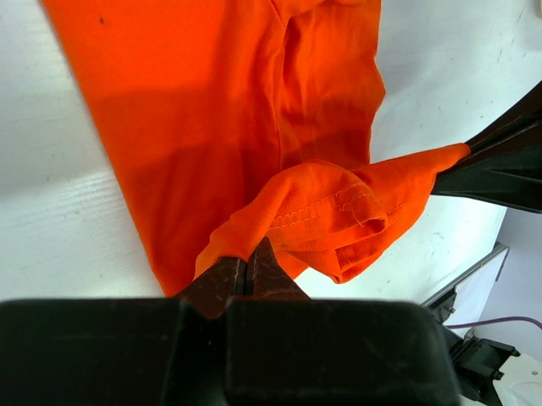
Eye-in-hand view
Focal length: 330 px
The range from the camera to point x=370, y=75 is 0.256 m.
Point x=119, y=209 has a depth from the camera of 0.196 m.
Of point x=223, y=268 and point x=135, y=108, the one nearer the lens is point x=223, y=268.
